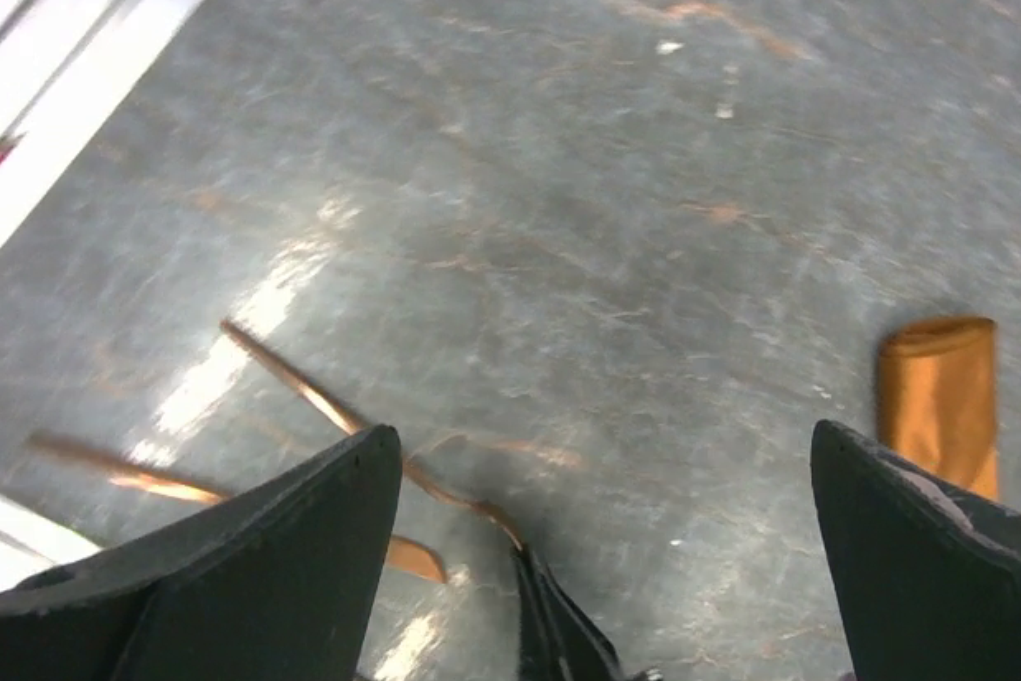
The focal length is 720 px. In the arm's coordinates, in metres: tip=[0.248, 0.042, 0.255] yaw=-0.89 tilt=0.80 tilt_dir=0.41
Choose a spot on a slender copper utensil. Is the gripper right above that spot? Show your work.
Slender copper utensil: at (413, 559)
Spot straight below the gripper: (482, 330)
Error right in the image ≈ -0.040 m
Error up in the image ≈ -0.127 m
Image right, in the arm's axes = (cos(yaw), sin(yaw)) = (cos(-0.89), sin(-0.89)) = (0.629, -0.777)
Image up, in the arm's axes = (-sin(yaw), cos(yaw)) = (0.777, 0.629)
Move = error right × image right + error up × image up = -0.040 × (0.629, -0.777) + (-0.127) × (0.777, 0.629) = (-0.124, -0.049) m
Goal = tip + move = (0.248, 0.042) + (-0.124, -0.049) = (0.124, -0.007) m
Length of the move = √((-0.124)² + (-0.049)²) = 0.133 m
Lined up (within 0.02 m)? 0.133 ≥ 0.02, so no
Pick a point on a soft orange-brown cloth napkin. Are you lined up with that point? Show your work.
Soft orange-brown cloth napkin: at (937, 411)
Spot straight below the gripper: (482, 330)
Error right in the image ≈ 0.278 m
Error up in the image ≈ -0.057 m
Image right, in the arm's axes = (cos(yaw), sin(yaw)) = (cos(-0.89), sin(-0.89)) = (0.629, -0.777)
Image up, in the arm's axes = (-sin(yaw), cos(yaw)) = (0.777, 0.629)
Move = error right × image right + error up × image up = 0.278 × (0.629, -0.777) + (-0.057) × (0.777, 0.629) = (0.131, -0.252) m
Goal = tip + move = (0.248, 0.042) + (0.131, -0.252) = (0.379, -0.210) m
Length of the move = √(0.131² + (-0.252)²) = 0.284 m
Lined up (within 0.02 m)? 0.284 ≥ 0.02, so no
